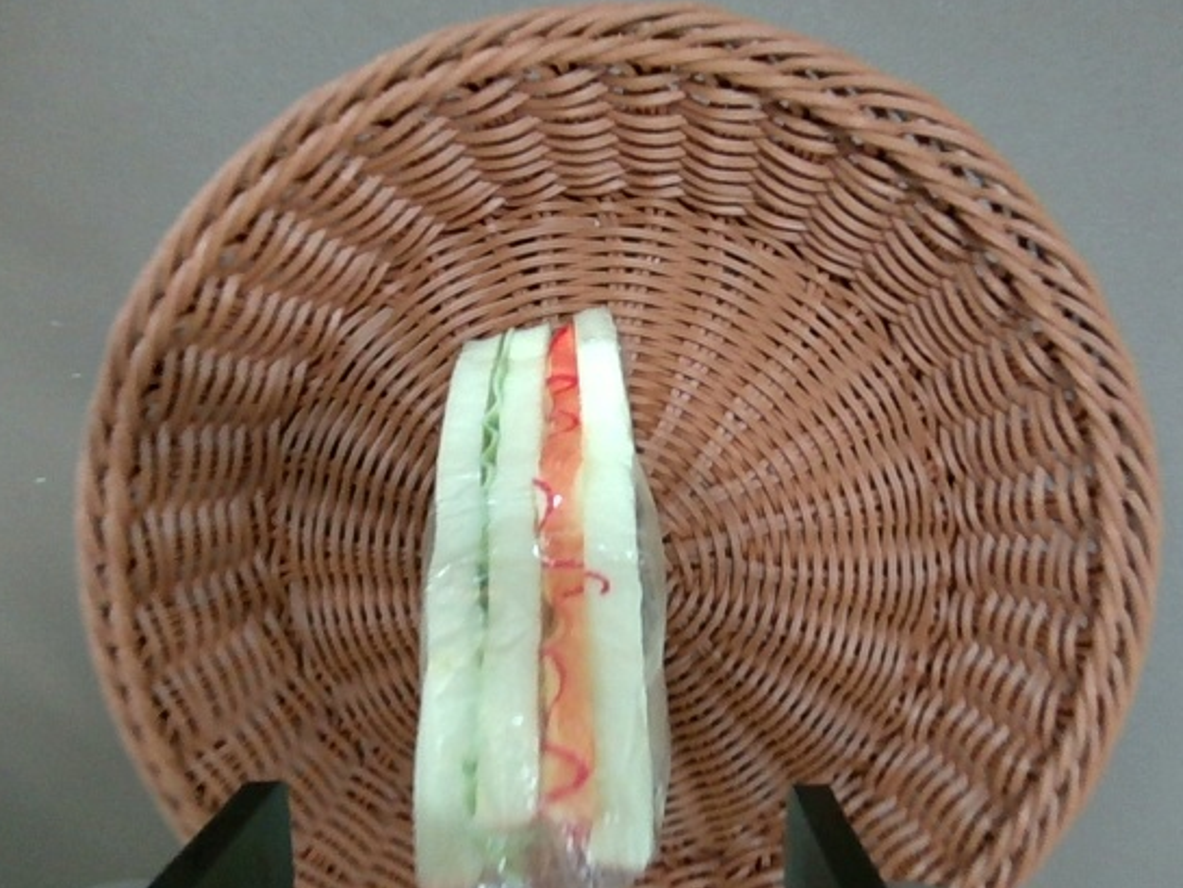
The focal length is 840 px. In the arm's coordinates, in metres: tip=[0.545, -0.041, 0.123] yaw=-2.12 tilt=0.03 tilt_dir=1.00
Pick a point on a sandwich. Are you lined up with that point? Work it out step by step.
Sandwich: at (541, 650)
Going straight down, the gripper lands at: (545, 793)
Gap right in the picture: about -0.002 m
Gap up in the picture: about 0.022 m
Picture right, in the arm's axes = (cos(yaw), sin(yaw)) = (cos(-2.12), sin(-2.12)) = (-0.522, -0.853)
Picture up, in the arm's axes = (-sin(yaw), cos(yaw)) = (0.853, -0.522)
Move = gap right * picture right + gap up * picture up = -0.002 * (-0.522, -0.853) + 0.022 * (0.853, -0.522) = (0.020, -0.010) m
Goal = tip + move = (0.545, -0.041) + (0.020, -0.010) = (0.565, -0.051) m
Distance to move = sqrt(0.020^2 + (-0.010)^2) = 0.022 m
Lined up (within 0.02 m)? 0.022 >= 0.02, so no
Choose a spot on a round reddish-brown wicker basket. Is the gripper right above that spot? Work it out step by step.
Round reddish-brown wicker basket: at (908, 430)
Going straight down, the gripper lands at: (545, 793)
Gap right in the picture: about 0.103 m
Gap up in the picture: about 0.063 m
Picture right, in the arm's axes = (cos(yaw), sin(yaw)) = (cos(-2.12), sin(-2.12)) = (-0.522, -0.853)
Picture up, in the arm's axes = (-sin(yaw), cos(yaw)) = (0.853, -0.522)
Move = gap right * picture right + gap up * picture up = 0.103 * (-0.522, -0.853) + 0.063 * (0.853, -0.522) = (0.000, -0.121) m
Goal = tip + move = (0.545, -0.041) + (0.000, -0.121) = (0.545, -0.162) m
Distance to move = sqrt(0.000^2 + (-0.121)^2) = 0.121 m
Lined up (within 0.02 m)? 0.121 >= 0.02, so no
